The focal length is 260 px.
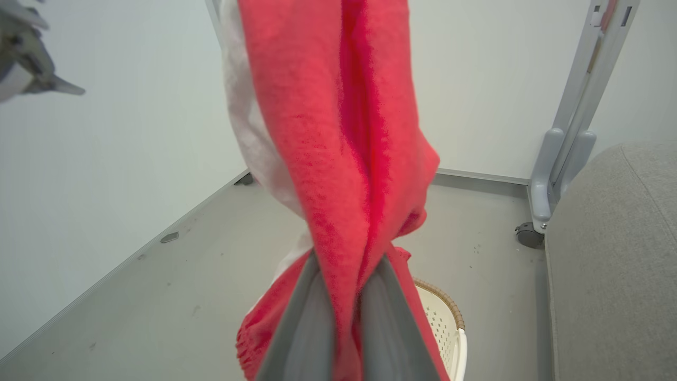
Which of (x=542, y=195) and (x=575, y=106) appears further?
(x=542, y=195)

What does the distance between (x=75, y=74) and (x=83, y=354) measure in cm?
62.4

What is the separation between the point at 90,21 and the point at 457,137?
92.5 cm

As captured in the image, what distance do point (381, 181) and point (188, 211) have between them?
87.1 centimetres

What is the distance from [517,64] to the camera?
23.45 inches

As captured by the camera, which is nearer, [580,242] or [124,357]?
[580,242]

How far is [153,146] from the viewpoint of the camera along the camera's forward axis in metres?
0.68

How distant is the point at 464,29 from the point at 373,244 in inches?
28.43

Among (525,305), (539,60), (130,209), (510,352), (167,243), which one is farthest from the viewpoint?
(167,243)

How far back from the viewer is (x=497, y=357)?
45.7cm

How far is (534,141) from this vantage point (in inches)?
26.35

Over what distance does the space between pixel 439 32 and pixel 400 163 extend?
2.320 feet

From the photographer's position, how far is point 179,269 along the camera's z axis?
0.74 m

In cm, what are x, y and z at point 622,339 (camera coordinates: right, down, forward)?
(27.5, 14.4, 23.3)

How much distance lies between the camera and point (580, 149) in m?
0.62

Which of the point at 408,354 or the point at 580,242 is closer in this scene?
the point at 408,354

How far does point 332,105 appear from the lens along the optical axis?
72 mm

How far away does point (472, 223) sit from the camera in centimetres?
72.4

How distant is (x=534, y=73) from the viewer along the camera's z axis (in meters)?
0.59

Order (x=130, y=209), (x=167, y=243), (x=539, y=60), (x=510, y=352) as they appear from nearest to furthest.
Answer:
(x=510, y=352)
(x=539, y=60)
(x=130, y=209)
(x=167, y=243)

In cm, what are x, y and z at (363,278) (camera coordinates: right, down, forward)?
(0.7, 2.4, 7.2)

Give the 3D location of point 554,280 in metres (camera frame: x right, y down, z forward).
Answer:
(0.360, 0.149, 0.420)
